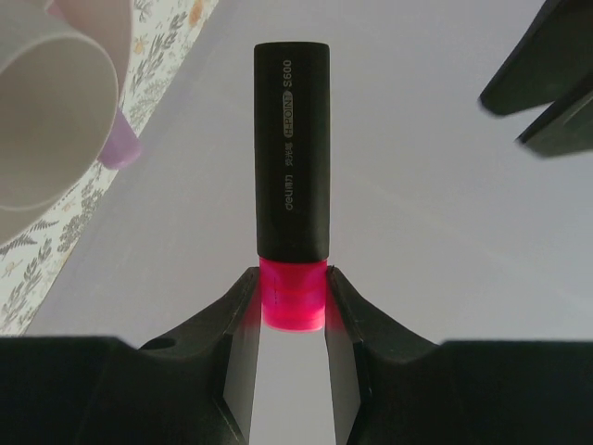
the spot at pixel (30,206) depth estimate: 127 mm
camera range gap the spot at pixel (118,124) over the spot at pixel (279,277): 41 mm
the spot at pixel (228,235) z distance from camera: 476 mm
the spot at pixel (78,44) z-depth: 114 mm
